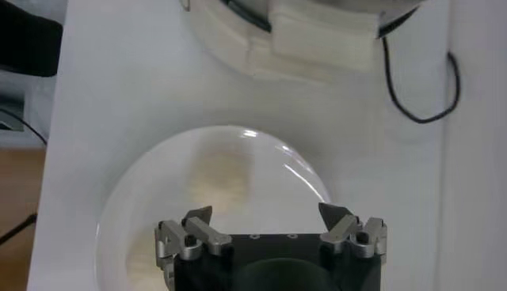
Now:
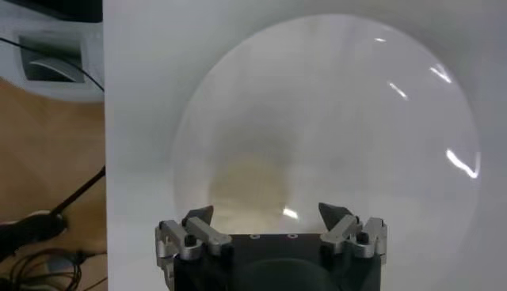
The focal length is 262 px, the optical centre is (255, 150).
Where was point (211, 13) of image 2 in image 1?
[143, 111]
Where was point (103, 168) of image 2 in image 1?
[33, 214]
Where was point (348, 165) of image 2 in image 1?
[245, 229]
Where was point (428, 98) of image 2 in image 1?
[302, 180]
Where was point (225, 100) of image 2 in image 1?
[148, 179]
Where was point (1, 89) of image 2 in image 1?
out of view
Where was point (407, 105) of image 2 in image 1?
[288, 184]
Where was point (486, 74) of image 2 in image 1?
[343, 162]
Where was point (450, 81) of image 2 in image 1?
[315, 169]
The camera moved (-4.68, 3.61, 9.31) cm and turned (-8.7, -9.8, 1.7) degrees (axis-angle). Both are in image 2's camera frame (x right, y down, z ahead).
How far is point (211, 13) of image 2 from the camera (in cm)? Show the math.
In image 1: (143, 111)
Lens distortion: small
Corrected for the turn = (143, 111) rotated by (8.7, 9.8, -1.7) degrees = (189, 75)
Shift in y = 75 - 13 = 62 px
Pixels from centre = 75 - 150 = -75 px
Depth = (focal length * move down - pixels from centre * move ahead) / shift = (262 * 3.61 - (-75) * 9.31) / 62 = (945.82 - (-698.25)) / 62 = 1644.07 / 62 = 26.5 cm
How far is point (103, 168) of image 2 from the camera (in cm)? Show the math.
In image 1: (33, 214)
Lens distortion: small
Corrected for the turn = (33, 214) rotated by (8.7, 9.8, -1.7) degrees = (106, 173)
Shift in y = 173 - 168 = 5 px, too small to triangulate
Depth by eye: about 97.7 cm
